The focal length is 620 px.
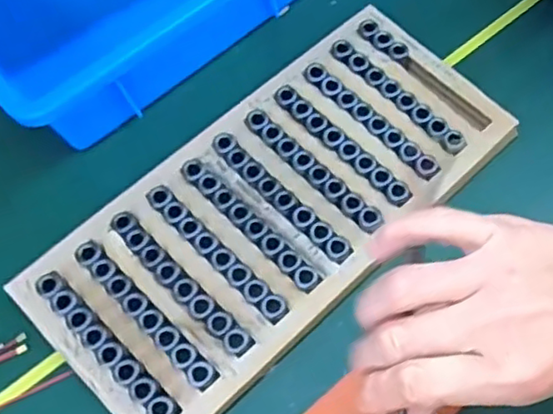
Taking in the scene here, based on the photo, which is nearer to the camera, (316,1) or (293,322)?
(293,322)

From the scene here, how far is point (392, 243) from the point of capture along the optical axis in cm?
28.0

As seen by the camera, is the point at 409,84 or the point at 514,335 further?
the point at 409,84

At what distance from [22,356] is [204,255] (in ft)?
0.469

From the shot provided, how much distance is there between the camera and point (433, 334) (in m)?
0.262

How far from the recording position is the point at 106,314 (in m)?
0.478

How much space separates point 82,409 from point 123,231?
124 mm

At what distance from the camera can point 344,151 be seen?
1.597 ft

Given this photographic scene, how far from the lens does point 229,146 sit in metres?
0.505

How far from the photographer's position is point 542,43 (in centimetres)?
52.0

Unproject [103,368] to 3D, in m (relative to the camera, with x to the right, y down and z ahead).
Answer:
(-0.107, 0.108, 0.457)

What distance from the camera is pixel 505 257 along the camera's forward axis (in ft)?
0.864

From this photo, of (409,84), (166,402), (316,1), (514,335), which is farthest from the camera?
(316,1)

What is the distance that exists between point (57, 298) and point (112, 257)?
0.043 metres

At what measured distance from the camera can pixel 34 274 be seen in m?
0.498

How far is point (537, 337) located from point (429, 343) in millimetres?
47

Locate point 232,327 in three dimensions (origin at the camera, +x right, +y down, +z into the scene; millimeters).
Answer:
(-25, 83, 448)

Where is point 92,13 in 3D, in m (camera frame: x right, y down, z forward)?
(-0.143, -0.162, 0.592)

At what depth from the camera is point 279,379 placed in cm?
45.8

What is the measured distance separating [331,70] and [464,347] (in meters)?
0.314

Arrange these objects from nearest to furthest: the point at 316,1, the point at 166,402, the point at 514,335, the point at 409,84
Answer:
the point at 514,335 → the point at 166,402 → the point at 409,84 → the point at 316,1

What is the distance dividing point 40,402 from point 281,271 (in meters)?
0.183

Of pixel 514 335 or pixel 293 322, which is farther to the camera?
pixel 293 322
